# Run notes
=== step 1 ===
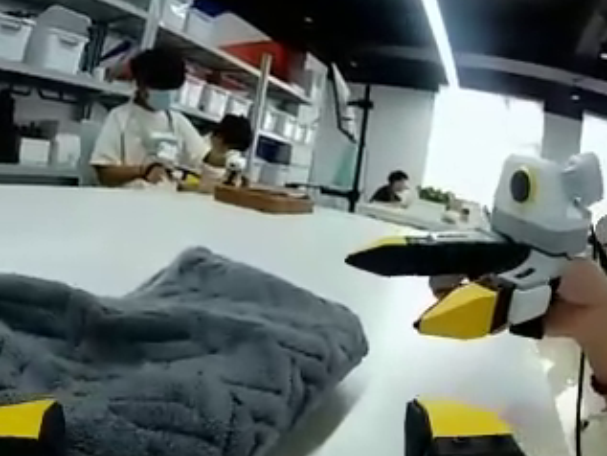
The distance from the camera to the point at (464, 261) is 0.30 m.
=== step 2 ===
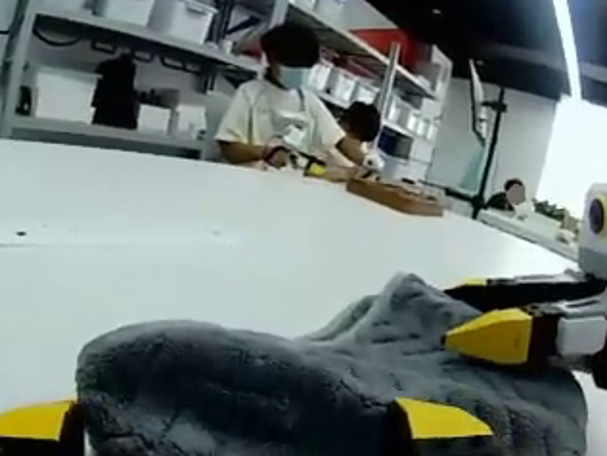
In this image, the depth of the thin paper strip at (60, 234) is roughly 0.32 m.
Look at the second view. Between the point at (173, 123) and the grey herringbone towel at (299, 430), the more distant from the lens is the point at (173, 123).
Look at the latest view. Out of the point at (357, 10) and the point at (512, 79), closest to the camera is the point at (357, 10).
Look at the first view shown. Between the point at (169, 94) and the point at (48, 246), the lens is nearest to the point at (48, 246).
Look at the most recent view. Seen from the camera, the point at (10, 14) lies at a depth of 1.66 m.
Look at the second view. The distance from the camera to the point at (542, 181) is 4.77 m.
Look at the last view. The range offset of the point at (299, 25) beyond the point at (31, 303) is 1.36 m.
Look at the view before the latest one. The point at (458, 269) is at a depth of 0.30 m.
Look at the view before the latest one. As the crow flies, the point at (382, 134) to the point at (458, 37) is 1.92 m.
